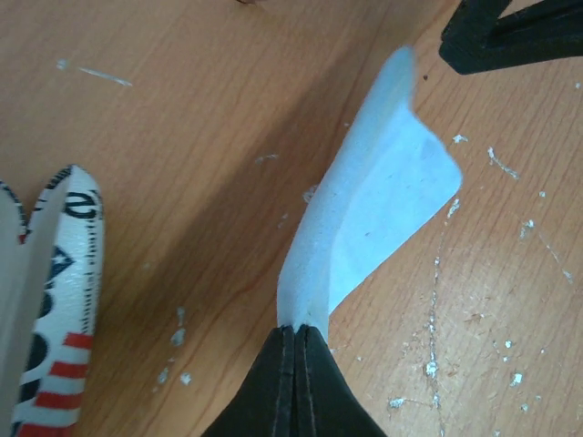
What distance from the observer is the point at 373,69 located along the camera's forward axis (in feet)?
0.567

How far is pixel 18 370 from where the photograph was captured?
0.099m

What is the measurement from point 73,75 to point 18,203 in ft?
0.204

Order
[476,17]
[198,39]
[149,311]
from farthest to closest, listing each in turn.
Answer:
[198,39]
[149,311]
[476,17]

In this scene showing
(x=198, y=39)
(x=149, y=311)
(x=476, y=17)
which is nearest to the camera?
(x=476, y=17)

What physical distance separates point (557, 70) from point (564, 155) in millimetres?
46

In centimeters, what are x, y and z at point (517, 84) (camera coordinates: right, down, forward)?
(11.7, -6.9, 18.0)

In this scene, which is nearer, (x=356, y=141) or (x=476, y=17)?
(x=476, y=17)

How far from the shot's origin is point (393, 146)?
0.545 ft

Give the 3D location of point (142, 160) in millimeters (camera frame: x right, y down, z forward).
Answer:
(-64, -26, 155)

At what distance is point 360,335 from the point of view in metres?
0.153

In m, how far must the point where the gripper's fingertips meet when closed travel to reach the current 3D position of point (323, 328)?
0.056

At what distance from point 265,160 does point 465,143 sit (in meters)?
0.098

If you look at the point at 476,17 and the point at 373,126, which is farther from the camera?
the point at 373,126

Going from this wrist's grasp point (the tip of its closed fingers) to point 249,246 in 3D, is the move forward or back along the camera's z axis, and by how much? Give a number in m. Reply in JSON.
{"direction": "forward", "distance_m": 0.059}

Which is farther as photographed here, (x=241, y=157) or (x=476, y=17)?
(x=241, y=157)

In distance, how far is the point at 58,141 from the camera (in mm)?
152

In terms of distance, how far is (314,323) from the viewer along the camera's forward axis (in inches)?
5.62

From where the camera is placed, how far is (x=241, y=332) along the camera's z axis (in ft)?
0.486

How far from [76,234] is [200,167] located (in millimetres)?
67

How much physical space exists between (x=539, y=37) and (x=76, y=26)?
0.184m

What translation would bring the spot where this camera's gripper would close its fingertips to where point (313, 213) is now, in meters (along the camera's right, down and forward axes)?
(0.009, -0.037, 0.053)

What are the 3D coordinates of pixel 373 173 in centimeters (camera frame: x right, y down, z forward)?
(3.9, -2.1, 16.3)

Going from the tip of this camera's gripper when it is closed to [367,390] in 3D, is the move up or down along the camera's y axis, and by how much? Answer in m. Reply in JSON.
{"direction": "down", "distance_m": 0.037}

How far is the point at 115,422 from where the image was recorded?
0.453 feet

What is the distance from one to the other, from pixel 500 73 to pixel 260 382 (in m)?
0.193

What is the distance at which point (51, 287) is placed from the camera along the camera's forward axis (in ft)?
0.312
